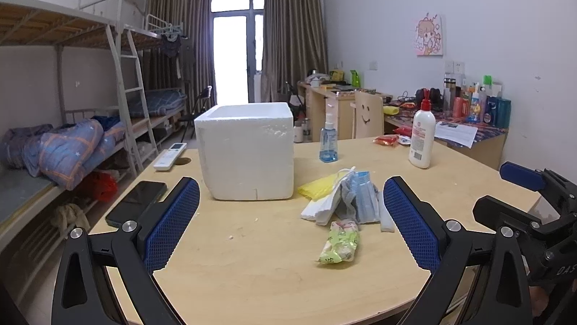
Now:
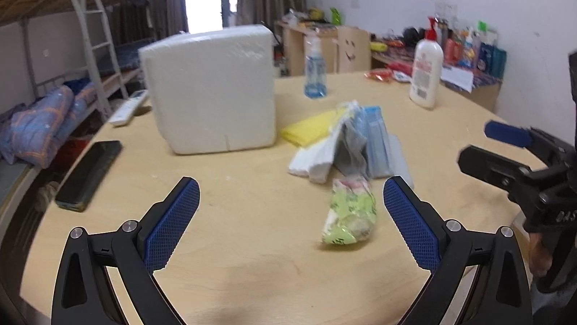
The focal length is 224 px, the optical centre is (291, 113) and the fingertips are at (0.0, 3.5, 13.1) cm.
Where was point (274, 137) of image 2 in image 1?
[292, 192]
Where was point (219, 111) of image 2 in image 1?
[251, 171]
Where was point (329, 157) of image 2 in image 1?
[329, 206]
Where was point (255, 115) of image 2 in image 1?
[278, 176]
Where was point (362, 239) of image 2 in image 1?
[347, 260]
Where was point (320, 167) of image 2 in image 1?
[322, 214]
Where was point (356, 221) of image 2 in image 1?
[342, 247]
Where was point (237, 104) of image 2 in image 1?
[265, 167]
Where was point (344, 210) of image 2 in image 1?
[335, 240]
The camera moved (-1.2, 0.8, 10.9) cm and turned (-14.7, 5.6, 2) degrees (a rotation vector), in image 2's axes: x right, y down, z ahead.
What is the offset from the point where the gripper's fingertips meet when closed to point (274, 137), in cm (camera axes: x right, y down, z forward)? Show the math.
Same point in image 1: (292, 192)
Lens distortion: small
Corrected for the turn = (292, 192) rotated by (14.7, -5.6, -2) degrees = (272, 132)
Disparity in y = 132 − 137 = -5 px, too small to triangulate
Depth ≈ 32.0 cm
Right of the camera = (x − centre x) × depth / focal length = (274 − 291) × 32.0 / 224 = -2.4 cm
Down from the camera = (y − centre y) × depth / focal length = (137 − 113) × 32.0 / 224 = 3.4 cm
From the fingertips = (right, down, depth) − fingertips = (-2.4, 3.4, 32.0) − (0.0, 3.5, 13.1) = (-2.4, -0.1, 18.9) cm
Is that point where the fingertips would close? no
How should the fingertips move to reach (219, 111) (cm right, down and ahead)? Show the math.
Same point in image 1: (251, 171)
Lens distortion: too large to triangulate
Depth ≈ 28.3 cm
Right of the camera ≈ -9.4 cm
Down from the camera ≈ -0.2 cm
From the fingertips = (right, down, depth) − fingertips = (-9.4, -0.2, 28.3) − (0.0, 3.5, 13.1) = (-9.4, -3.7, 15.2) cm
Is that point where the fingertips would close? no
